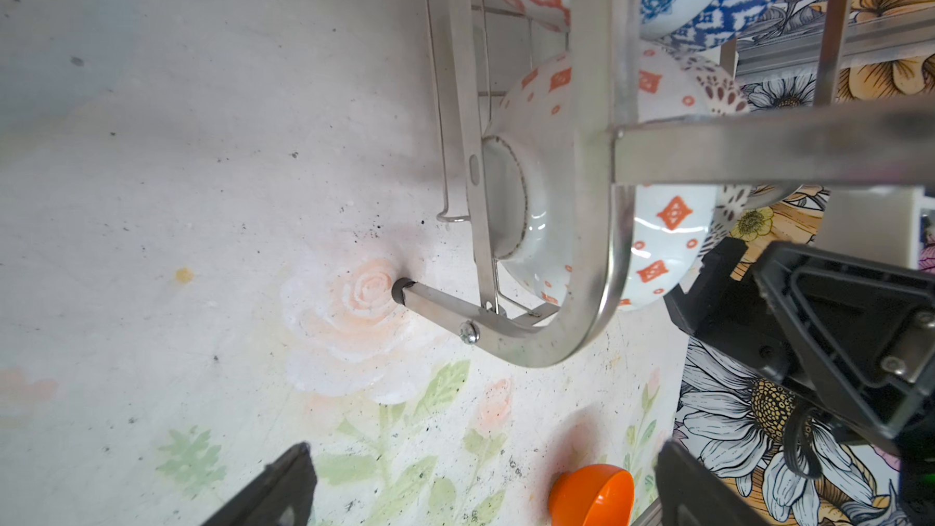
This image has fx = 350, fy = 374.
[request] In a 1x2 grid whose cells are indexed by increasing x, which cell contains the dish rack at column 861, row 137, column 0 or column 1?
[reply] column 1
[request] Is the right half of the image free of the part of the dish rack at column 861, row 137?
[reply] no
